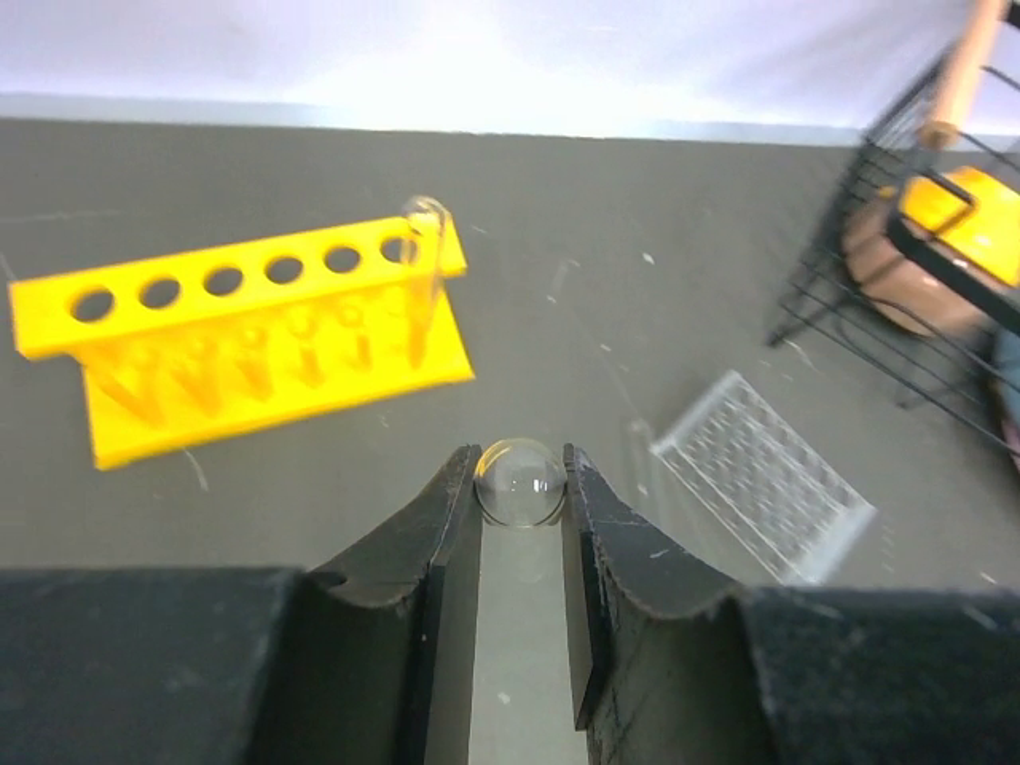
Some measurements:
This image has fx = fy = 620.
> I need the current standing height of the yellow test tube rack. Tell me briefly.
It's 93 millimetres tall.
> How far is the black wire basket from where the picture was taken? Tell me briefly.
Approximately 515 millimetres.
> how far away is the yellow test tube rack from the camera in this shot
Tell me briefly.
It's about 303 millimetres away.
